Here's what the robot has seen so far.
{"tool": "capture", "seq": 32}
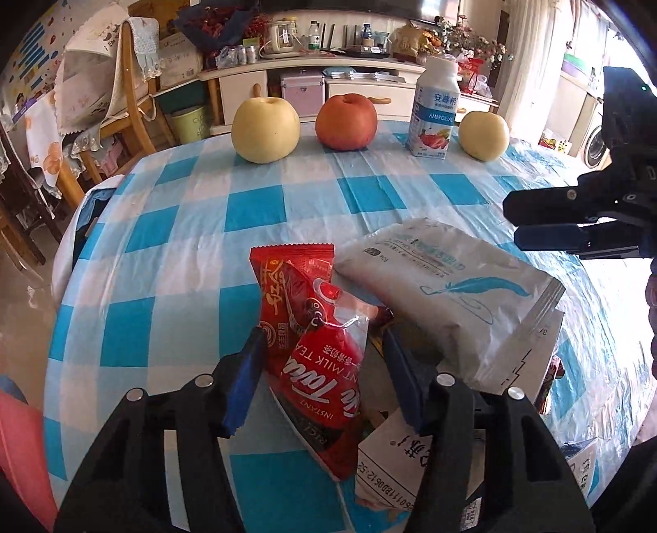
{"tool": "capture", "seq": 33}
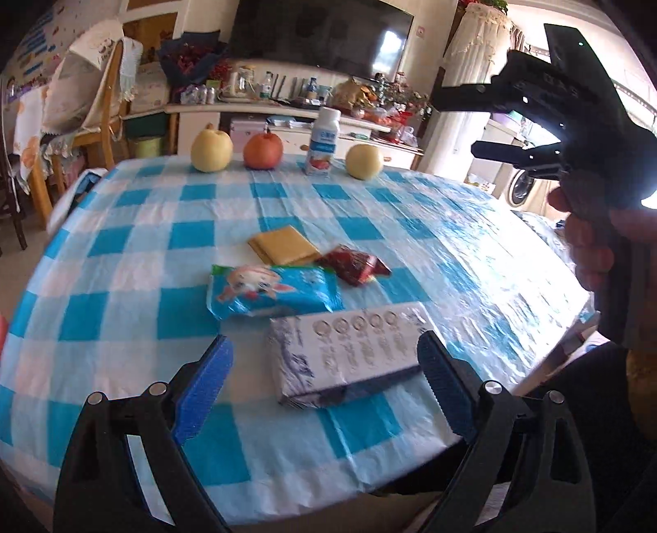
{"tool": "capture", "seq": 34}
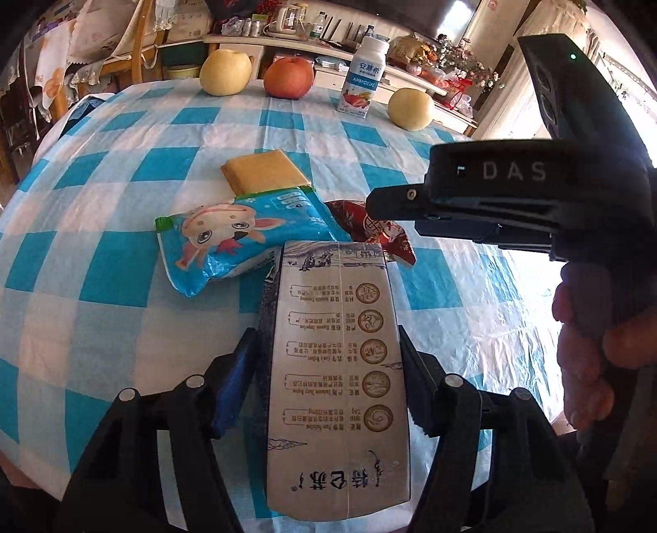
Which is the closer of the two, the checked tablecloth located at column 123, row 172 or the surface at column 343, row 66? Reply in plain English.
Should be the checked tablecloth located at column 123, row 172.
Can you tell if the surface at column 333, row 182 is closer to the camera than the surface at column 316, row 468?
nope
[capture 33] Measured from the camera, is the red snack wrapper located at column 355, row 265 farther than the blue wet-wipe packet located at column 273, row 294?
yep
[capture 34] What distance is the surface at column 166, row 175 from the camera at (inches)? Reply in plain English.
It's 6.9 in away.
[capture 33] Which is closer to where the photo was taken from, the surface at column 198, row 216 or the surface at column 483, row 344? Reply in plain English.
Looks like the surface at column 483, row 344.
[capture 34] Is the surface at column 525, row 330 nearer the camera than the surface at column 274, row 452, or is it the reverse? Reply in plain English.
the surface at column 274, row 452
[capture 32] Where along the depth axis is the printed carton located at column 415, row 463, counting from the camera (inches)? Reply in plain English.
Roughly 2.8 in from the viewpoint.
